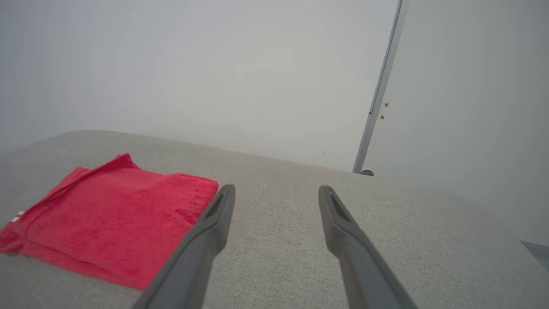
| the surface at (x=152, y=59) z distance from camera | 602mm. |
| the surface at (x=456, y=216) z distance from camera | 345mm. |
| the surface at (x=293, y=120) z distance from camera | 597mm. |
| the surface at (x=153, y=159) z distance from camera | 429mm. |
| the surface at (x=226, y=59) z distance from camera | 562mm. |
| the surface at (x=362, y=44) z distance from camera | 482mm. |
